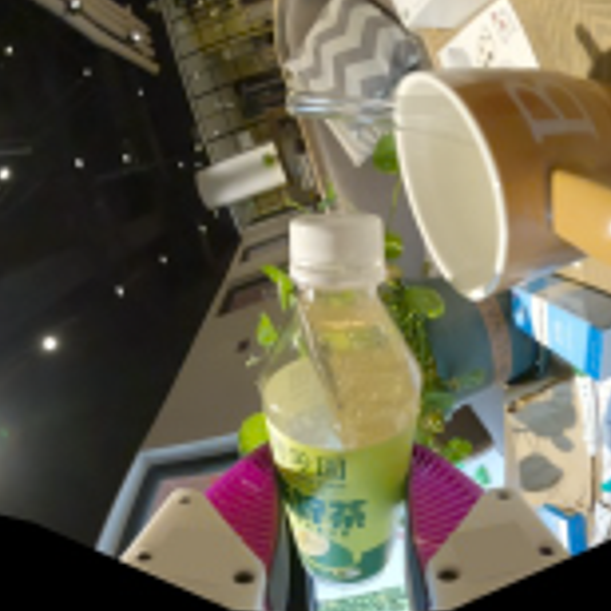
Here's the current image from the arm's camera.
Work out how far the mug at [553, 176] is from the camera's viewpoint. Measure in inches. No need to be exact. 3 inches
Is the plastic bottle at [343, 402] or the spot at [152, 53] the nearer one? the plastic bottle at [343, 402]
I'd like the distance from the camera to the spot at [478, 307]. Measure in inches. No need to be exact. 11 inches
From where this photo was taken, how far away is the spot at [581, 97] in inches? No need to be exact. 3 inches
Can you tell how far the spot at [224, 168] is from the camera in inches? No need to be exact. 182 inches
